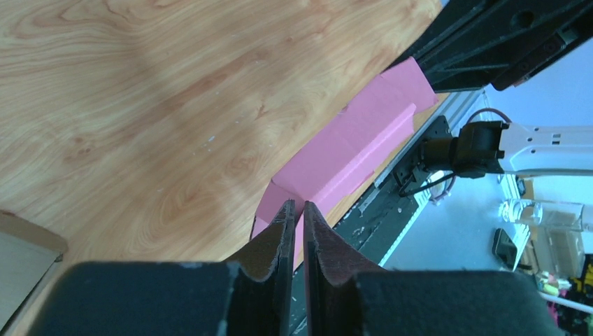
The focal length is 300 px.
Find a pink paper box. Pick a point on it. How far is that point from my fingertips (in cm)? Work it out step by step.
Where the fingertips would meet: pixel (299, 206), depth ≈ 14.9 cm
Pink paper box: pixel (336, 161), depth ≈ 15.5 cm
Forward = object depth − fingertip depth = 15.5 − 14.9 = 0.6 cm
Right of the fingertips ≈ 1.9 cm
Down from the fingertips ≈ -2.2 cm
Straight-line distance = √(forward² + right² + down²) = √(0.6² + 1.9² + (-2.2)²) = 3.0 cm
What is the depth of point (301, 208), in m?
0.152
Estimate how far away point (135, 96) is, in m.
0.302
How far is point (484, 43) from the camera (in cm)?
15.1
